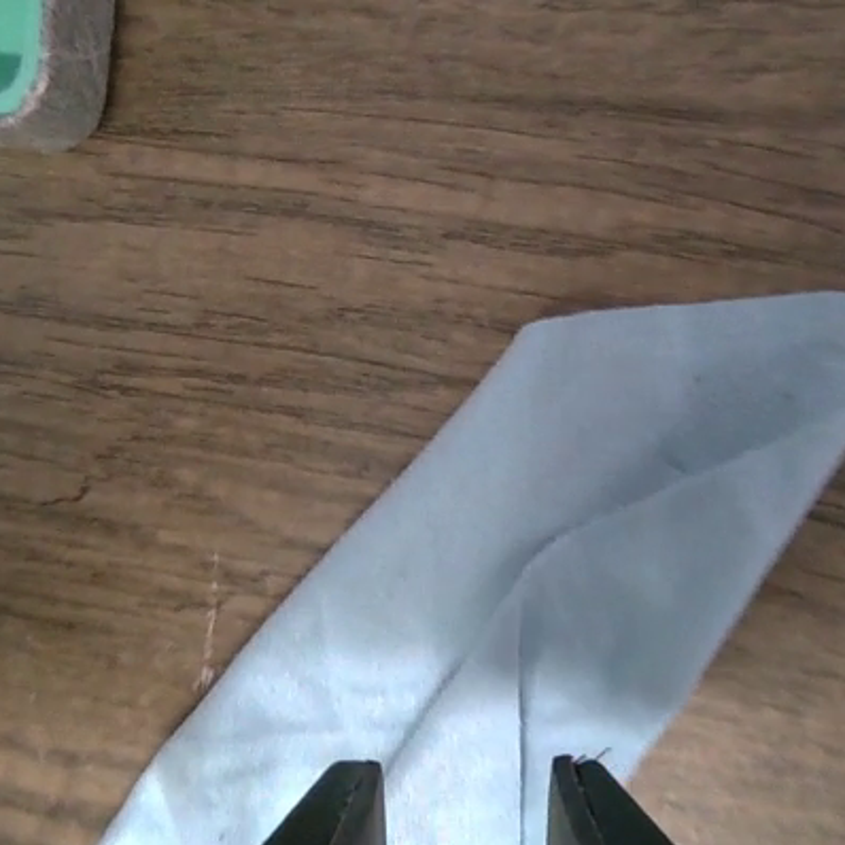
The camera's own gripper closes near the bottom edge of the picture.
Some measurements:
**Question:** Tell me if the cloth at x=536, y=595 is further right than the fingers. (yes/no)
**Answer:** Yes.

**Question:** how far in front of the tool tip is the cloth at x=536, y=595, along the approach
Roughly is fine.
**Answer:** Roughly 3 centimeters.

